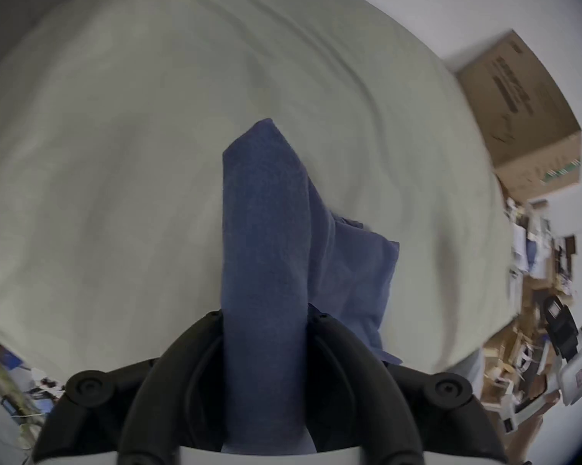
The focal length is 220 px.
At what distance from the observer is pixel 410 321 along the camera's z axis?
0.903ft

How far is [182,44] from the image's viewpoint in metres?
0.188

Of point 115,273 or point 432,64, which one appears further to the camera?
point 432,64

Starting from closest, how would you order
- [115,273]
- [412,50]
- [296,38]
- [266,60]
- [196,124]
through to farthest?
1. [115,273]
2. [196,124]
3. [266,60]
4. [296,38]
5. [412,50]

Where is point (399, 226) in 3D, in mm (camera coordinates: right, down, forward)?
(151, -6, 283)

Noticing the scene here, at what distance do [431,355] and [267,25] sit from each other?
629 mm

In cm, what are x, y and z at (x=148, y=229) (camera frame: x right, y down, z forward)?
(-12.3, 0.0, 16.3)

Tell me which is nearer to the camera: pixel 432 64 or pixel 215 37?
pixel 215 37

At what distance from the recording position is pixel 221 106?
0.662ft

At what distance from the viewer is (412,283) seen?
28.2cm

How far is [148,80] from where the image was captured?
16.9cm

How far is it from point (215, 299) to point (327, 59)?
38.7 cm

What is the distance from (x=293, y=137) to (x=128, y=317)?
24.9 centimetres

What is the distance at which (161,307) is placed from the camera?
0.525 feet

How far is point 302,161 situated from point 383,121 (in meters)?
0.190

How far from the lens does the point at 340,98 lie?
10.88 inches

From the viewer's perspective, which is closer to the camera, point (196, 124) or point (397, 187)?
point (196, 124)

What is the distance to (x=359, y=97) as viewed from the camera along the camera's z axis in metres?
0.295

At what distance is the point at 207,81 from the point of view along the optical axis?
7.79 inches

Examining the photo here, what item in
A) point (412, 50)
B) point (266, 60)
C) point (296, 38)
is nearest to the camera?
point (266, 60)

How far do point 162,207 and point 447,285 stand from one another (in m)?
0.443

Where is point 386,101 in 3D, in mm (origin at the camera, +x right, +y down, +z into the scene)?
(181, -234, 327)

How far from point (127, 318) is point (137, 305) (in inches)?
0.68
